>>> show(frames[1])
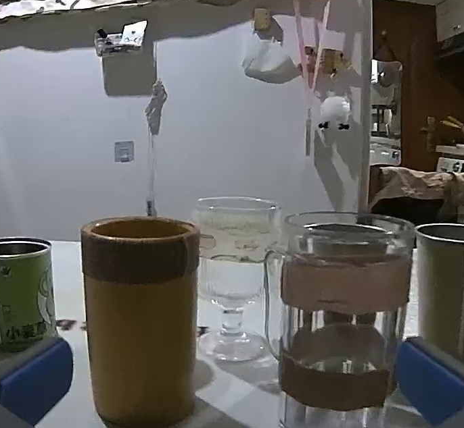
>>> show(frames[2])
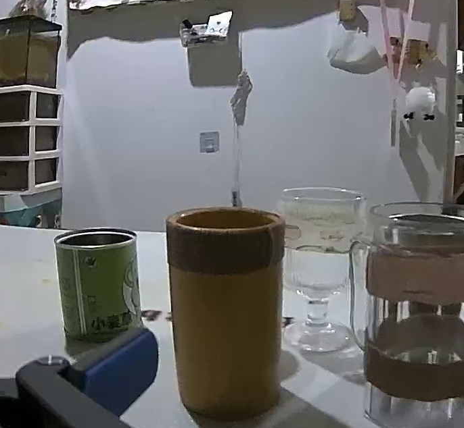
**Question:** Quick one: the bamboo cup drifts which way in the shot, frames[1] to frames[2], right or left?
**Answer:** right

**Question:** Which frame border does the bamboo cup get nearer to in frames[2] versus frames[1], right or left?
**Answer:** right

